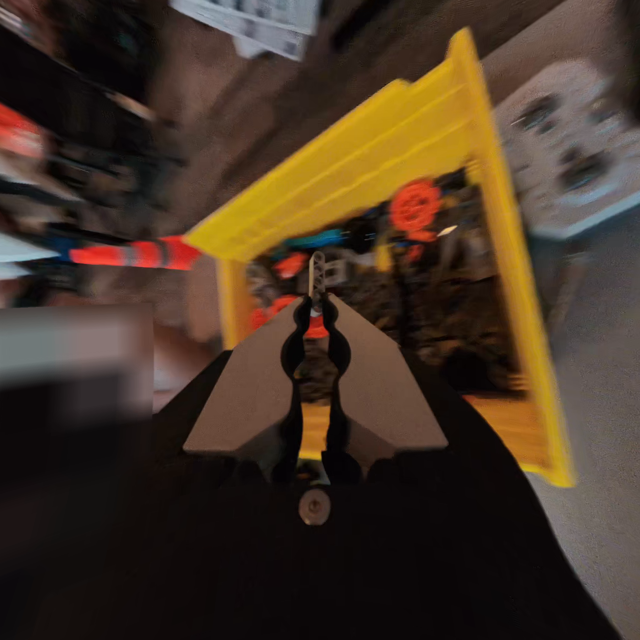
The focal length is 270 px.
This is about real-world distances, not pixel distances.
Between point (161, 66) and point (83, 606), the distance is 3.4 meters.
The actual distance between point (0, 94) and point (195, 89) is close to 1.1 meters.
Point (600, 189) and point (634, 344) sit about 0.1 meters from each other.
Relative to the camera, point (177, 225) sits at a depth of 2.0 meters.
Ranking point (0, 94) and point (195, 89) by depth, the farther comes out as point (195, 89).
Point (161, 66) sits 2.3 meters from the camera.
